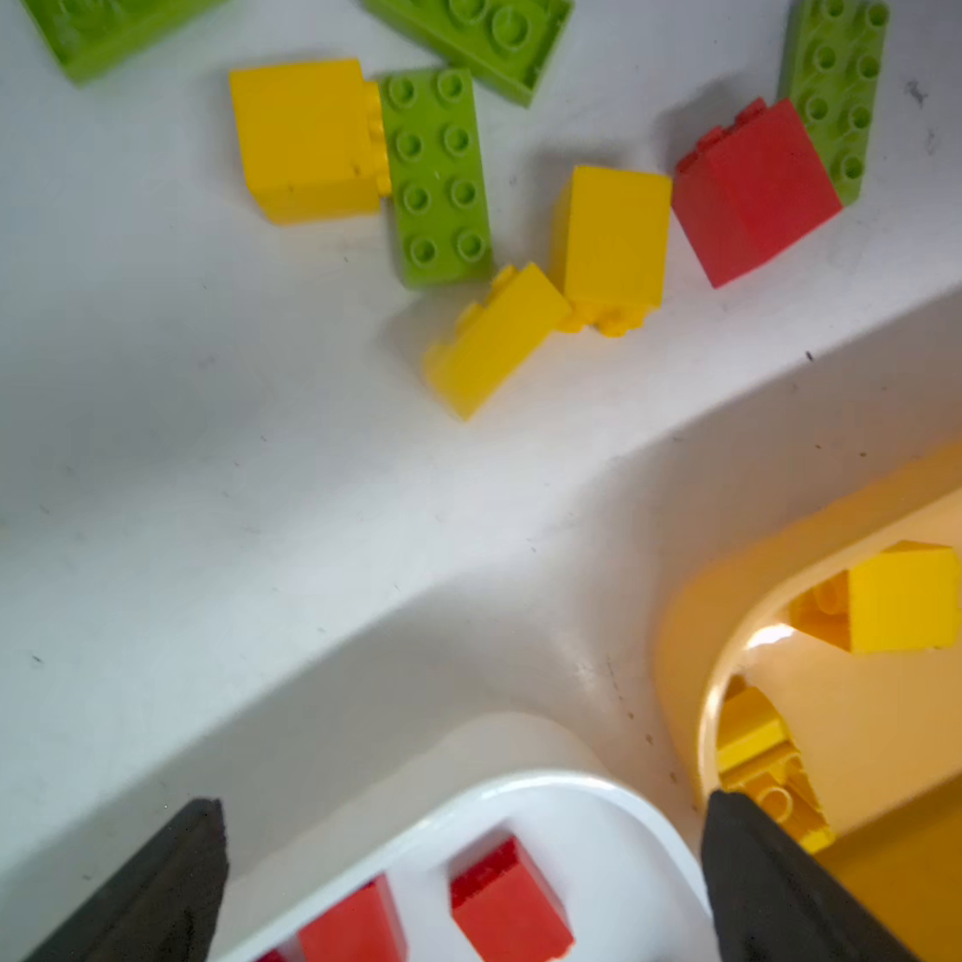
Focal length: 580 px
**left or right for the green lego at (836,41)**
right

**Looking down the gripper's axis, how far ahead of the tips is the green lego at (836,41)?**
188 millimeters

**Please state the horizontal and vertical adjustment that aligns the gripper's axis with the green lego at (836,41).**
right by 133 millimeters; up by 130 millimeters

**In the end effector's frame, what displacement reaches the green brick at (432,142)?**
left by 10 millimeters; up by 99 millimeters; forward by 165 millimeters

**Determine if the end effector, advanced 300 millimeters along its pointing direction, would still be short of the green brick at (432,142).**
nope

